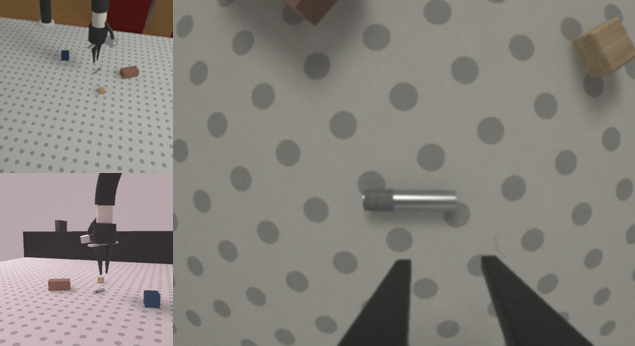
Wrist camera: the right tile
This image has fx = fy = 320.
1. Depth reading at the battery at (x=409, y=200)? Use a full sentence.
The camera is separated from the battery at (x=409, y=200) by 15 centimetres.
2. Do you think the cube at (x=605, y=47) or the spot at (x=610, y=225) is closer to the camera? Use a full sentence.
Comparing the cube at (x=605, y=47) and the spot at (x=610, y=225), the smaller distance from the camera belongs to the cube at (x=605, y=47).
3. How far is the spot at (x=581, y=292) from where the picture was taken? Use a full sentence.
From the viewpoint of this photo, the spot at (x=581, y=292) is 17 centimetres away.
